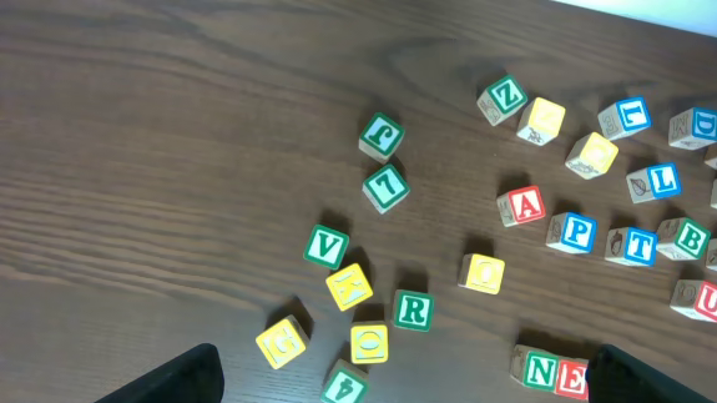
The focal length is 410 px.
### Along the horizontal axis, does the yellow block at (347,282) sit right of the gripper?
no

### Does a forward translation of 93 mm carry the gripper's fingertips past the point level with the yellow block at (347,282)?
no

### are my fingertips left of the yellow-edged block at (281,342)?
no

